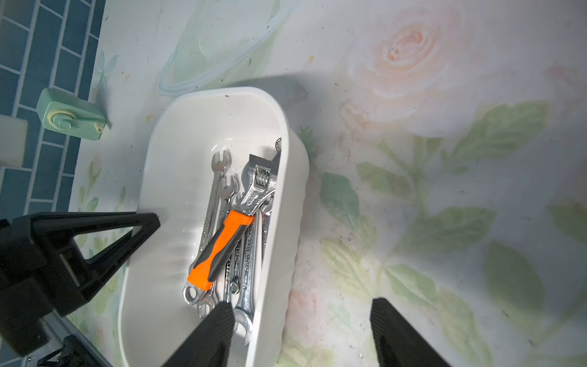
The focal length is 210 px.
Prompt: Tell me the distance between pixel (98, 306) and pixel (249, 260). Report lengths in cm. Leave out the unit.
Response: 35.8

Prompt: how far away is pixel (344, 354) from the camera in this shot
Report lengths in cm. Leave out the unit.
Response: 16.6

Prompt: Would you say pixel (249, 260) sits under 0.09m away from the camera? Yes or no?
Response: No

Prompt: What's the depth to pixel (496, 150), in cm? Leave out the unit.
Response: 13.7

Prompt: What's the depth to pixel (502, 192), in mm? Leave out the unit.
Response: 134

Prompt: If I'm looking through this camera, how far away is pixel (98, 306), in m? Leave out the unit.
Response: 0.364

